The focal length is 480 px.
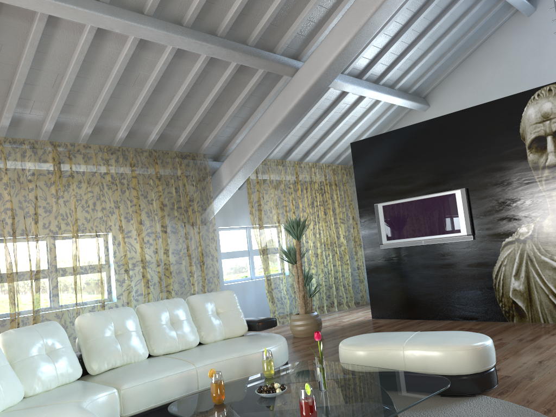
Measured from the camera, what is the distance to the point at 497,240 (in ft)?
18.7

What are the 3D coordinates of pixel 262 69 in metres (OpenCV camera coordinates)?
(-0.18, -1.60, 5.54)

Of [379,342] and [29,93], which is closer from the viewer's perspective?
[379,342]

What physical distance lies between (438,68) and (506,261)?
3.49 meters

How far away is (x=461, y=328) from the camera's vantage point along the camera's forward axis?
5528 millimetres

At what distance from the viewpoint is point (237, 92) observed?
610 cm

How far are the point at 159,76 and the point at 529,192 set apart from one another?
432 cm

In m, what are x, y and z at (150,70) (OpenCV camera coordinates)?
(-1.38, -1.48, 5.19)

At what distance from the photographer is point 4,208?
993 cm

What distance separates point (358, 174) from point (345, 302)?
13432 mm

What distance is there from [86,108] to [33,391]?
3286 mm

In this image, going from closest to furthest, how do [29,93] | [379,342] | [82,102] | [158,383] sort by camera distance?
[158,383] < [379,342] < [29,93] < [82,102]

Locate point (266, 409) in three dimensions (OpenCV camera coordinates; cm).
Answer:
(-6, 101, 244)

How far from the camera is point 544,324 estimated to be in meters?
5.24

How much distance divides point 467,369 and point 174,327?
2182 mm

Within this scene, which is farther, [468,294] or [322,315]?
[322,315]

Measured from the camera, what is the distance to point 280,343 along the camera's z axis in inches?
155

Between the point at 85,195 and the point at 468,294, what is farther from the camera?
the point at 85,195

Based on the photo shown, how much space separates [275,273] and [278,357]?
9.60 m

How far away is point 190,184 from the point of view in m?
12.2

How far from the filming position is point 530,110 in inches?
213

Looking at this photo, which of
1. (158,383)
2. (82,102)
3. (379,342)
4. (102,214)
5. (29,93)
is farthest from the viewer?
(102,214)

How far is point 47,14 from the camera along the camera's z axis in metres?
4.10
